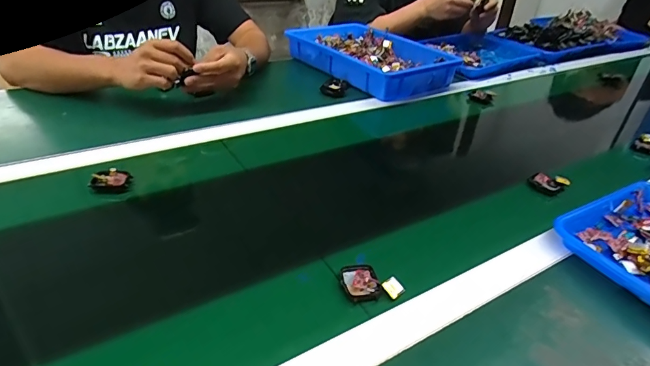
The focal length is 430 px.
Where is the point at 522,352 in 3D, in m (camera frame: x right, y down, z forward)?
(0.178, 0.153, 0.388)

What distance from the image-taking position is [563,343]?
0.408 metres

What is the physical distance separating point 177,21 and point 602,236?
3.124ft

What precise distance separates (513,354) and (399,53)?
33.56 inches

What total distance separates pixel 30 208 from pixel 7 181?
58mm

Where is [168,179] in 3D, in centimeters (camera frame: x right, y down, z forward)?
(-39.1, -0.9, 106.7)

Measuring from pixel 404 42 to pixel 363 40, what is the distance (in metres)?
0.116

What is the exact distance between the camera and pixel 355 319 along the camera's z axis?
1.372 ft

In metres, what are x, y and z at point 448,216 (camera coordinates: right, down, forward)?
(0.161, 0.044, 0.559)

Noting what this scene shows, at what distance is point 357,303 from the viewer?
0.429 meters

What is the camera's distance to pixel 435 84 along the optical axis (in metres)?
0.930

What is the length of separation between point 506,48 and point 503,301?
1002 millimetres

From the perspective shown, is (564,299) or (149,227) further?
(149,227)

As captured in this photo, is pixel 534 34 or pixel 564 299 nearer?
pixel 564 299

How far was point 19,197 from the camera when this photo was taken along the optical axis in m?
0.582

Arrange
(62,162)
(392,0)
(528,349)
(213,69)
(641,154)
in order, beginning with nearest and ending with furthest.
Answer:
(528,349), (62,162), (213,69), (641,154), (392,0)

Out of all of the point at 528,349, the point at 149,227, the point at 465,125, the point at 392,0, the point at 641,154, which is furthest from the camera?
the point at 465,125

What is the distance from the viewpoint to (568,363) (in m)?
0.385

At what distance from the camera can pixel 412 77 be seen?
86.5 centimetres

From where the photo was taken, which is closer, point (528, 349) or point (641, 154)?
point (528, 349)

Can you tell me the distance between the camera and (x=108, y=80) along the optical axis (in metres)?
0.720

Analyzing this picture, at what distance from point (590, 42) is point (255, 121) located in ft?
3.734

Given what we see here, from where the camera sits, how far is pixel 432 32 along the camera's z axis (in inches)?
54.77
